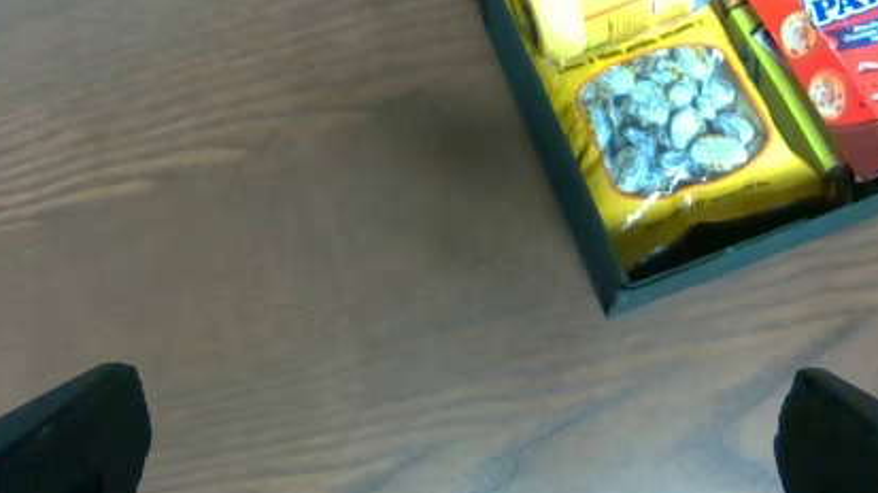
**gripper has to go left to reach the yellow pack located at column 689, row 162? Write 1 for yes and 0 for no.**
0

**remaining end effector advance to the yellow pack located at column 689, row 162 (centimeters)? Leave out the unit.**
22.4

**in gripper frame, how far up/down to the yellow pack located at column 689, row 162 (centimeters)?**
down 7.3

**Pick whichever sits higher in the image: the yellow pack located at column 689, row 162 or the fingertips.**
the yellow pack located at column 689, row 162

